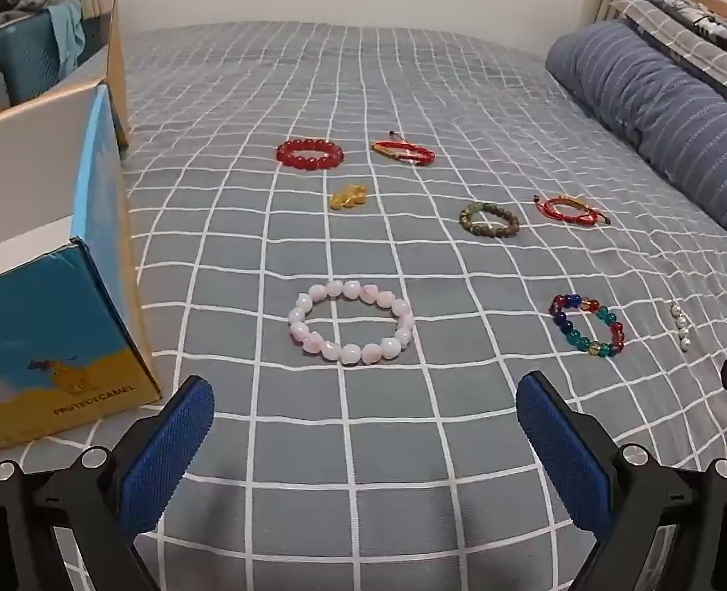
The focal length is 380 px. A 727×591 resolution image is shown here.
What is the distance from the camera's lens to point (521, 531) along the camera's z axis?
0.485 ft

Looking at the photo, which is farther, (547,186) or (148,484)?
(547,186)

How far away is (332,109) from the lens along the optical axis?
53.8 cm

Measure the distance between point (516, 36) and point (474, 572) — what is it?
4.604 feet

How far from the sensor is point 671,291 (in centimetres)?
29.9

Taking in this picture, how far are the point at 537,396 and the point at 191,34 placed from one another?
4.059ft

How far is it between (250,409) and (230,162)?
0.28 m

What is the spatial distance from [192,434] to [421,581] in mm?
123

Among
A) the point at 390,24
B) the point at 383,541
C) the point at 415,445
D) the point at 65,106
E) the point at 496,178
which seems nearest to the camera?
the point at 383,541

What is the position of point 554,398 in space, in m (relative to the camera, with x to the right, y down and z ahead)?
(0.053, 0.029, 0.092)

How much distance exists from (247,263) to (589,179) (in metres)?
0.49

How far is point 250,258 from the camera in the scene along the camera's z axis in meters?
0.27

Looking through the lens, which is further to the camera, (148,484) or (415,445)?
(415,445)

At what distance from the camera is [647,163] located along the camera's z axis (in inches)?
24.06

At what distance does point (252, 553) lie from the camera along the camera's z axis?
138 millimetres

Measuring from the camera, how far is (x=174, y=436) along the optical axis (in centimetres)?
8.4

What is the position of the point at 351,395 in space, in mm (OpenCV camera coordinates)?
(-7, 55, 203)

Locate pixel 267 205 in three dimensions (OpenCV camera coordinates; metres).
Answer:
(-0.084, -0.078, 0.317)

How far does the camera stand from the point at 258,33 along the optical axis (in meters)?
0.85

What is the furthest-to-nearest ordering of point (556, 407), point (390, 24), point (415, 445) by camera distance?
point (390, 24) > point (415, 445) > point (556, 407)

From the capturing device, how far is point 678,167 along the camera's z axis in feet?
1.63

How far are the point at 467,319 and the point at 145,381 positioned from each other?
20.2 centimetres

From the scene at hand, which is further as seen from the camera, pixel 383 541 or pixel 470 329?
pixel 470 329
